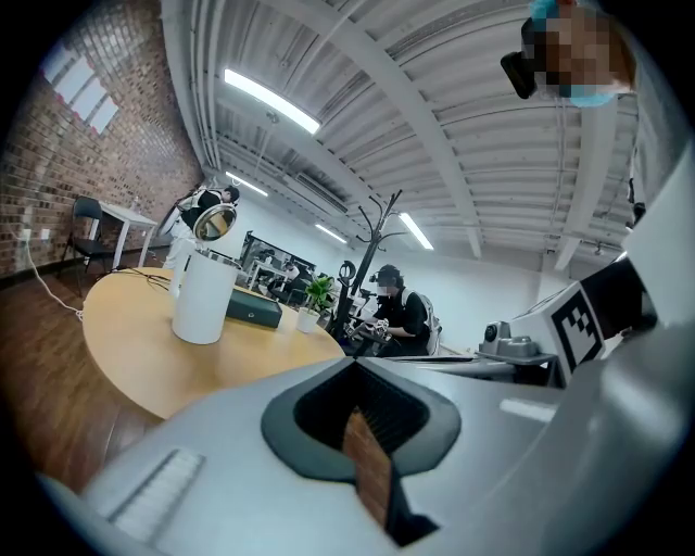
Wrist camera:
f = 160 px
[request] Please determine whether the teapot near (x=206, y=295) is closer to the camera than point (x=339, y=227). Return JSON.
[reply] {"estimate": true}
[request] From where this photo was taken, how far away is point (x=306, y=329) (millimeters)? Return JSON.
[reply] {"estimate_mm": 742}
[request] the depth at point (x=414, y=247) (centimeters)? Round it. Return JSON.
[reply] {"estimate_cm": 390}
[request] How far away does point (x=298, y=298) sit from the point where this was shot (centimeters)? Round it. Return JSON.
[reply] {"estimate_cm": 284}
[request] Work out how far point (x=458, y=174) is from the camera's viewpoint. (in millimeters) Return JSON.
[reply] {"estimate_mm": 1638}
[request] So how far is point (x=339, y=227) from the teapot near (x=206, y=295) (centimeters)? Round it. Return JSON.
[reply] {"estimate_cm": 458}
